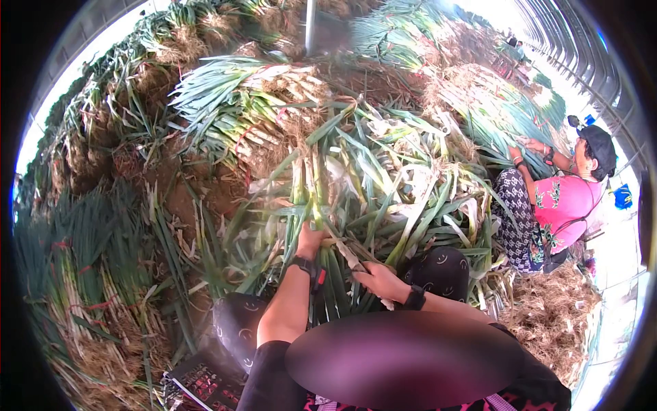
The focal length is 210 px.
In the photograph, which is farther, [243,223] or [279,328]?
[243,223]

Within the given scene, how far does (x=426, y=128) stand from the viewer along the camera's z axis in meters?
0.697

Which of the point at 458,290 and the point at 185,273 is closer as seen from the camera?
the point at 458,290

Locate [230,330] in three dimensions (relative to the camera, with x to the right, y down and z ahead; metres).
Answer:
(-0.191, 0.202, 0.308)

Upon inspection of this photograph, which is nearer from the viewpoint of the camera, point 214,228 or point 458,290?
point 458,290

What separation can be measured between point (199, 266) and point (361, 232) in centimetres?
66.9

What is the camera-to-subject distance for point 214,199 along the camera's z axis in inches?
33.02

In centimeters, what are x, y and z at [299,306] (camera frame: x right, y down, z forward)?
(-6.9, 16.6, 37.3)

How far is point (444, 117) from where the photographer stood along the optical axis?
0.729m

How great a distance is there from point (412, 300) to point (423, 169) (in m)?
0.394

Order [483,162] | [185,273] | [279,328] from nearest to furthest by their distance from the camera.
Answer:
[279,328]
[185,273]
[483,162]

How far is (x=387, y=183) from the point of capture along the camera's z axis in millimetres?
636

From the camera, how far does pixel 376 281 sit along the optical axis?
16.35 inches

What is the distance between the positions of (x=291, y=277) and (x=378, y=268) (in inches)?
7.17

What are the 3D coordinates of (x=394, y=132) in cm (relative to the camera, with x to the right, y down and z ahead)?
(22.6, -33.5, 74.7)

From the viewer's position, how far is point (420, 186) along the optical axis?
0.595m

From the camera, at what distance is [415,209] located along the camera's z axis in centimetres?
58.0

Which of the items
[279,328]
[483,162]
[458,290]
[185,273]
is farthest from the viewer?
[483,162]

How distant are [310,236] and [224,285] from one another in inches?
18.12

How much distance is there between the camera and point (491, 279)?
0.901 m

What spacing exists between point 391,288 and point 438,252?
16.4 cm

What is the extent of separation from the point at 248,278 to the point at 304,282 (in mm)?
357

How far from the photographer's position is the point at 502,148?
0.797 metres
